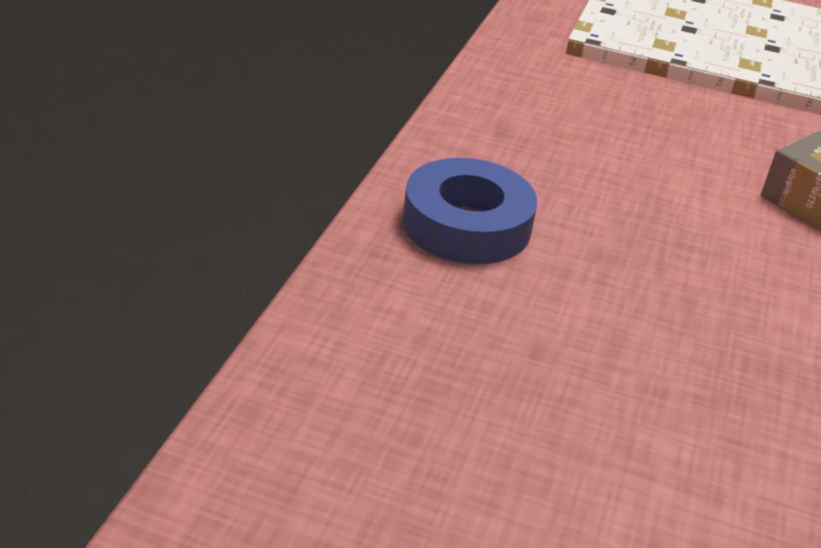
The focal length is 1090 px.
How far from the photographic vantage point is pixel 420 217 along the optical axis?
51.2 cm

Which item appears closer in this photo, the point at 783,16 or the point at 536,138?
the point at 536,138

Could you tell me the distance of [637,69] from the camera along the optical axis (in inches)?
27.31

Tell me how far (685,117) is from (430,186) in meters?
0.203

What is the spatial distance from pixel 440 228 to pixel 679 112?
22.3 cm

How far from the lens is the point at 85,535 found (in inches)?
48.39

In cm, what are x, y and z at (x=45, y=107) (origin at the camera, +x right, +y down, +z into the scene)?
(-65.2, -29.7, 195.1)

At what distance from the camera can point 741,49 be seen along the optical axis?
2.333 feet

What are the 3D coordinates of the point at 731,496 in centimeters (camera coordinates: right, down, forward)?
(12.2, 8.4, 41.4)

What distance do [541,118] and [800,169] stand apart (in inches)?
5.82

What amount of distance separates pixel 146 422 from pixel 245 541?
3.414ft

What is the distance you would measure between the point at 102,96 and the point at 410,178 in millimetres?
1598

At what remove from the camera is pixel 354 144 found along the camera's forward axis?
1.956 metres

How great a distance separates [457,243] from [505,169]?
0.199 ft

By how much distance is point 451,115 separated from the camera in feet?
2.052

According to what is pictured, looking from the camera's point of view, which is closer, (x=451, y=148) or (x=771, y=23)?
(x=451, y=148)

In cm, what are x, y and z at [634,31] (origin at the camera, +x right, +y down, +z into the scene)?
(14.7, -15.9, 71.7)

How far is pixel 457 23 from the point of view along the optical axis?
2.403 meters

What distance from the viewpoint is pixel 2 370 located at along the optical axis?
142.1cm

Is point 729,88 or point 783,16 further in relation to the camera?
point 783,16

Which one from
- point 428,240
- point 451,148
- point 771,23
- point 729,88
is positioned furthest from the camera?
point 771,23

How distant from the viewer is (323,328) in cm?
46.7

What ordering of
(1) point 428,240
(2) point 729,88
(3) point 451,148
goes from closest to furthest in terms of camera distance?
(1) point 428,240, (3) point 451,148, (2) point 729,88
